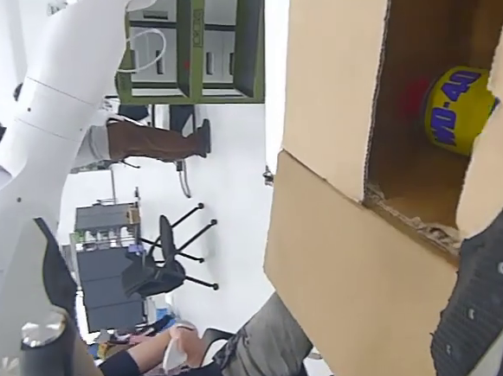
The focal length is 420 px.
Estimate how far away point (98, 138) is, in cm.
290.5
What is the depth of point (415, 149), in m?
0.340
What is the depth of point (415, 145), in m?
0.344
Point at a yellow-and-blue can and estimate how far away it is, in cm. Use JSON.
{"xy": [458, 111], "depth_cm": 28.5}
